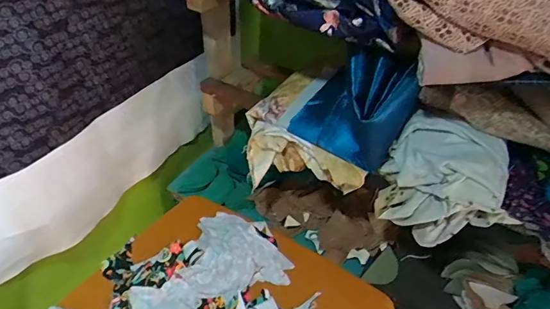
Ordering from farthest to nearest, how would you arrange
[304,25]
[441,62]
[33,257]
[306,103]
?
[33,257] > [306,103] > [304,25] > [441,62]

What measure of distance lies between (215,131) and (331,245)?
429 mm

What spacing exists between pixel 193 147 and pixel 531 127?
31.39 inches

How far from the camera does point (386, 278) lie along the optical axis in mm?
834

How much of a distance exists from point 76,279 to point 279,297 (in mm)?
527

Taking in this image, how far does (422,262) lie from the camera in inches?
33.18

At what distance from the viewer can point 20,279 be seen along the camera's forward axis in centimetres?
87.8

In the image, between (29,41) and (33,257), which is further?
(33,257)

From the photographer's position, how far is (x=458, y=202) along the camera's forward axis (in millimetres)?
617

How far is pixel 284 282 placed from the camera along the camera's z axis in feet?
2.34

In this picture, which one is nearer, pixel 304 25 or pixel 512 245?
pixel 304 25

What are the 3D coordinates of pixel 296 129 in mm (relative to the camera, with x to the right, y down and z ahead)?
(39, -44, 728)

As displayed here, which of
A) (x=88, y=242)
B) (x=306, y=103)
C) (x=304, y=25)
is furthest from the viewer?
(x=88, y=242)

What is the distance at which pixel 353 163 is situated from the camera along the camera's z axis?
0.70 m

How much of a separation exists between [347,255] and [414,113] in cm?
34.6

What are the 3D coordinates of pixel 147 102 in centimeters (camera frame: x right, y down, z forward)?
(-29.1, -11.7, 92.1)

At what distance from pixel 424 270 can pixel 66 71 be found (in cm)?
78.0

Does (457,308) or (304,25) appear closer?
(304,25)

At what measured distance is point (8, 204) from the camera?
732mm

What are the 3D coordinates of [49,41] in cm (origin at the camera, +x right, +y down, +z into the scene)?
(-36.3, -18.2, 65.2)

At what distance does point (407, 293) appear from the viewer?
0.81 meters

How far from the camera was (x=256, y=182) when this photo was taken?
2.514 feet

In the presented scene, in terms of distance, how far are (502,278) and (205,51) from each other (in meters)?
0.78
